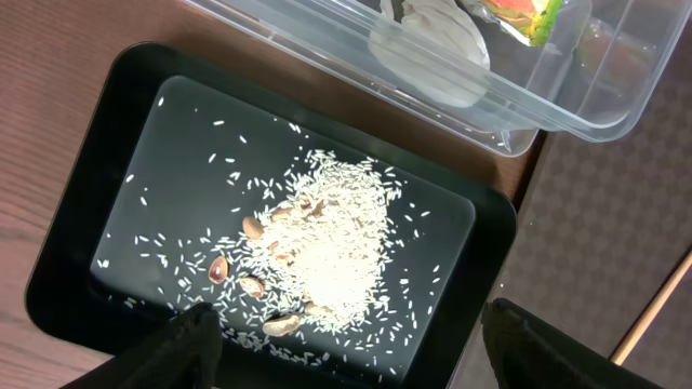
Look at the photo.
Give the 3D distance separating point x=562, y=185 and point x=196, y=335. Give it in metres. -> 0.287
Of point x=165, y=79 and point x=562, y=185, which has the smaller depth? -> point x=165, y=79
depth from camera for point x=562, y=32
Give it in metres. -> 0.259
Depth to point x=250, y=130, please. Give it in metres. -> 0.247
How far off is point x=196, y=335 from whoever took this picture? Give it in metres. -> 0.086
